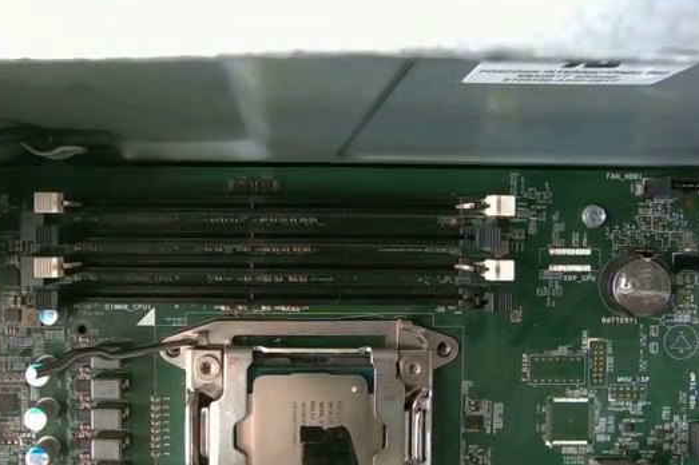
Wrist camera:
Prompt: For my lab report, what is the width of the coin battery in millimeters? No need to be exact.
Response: around 23 mm

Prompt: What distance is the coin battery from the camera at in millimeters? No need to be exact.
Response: around 179 mm

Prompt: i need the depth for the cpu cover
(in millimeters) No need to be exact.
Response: around 177 mm

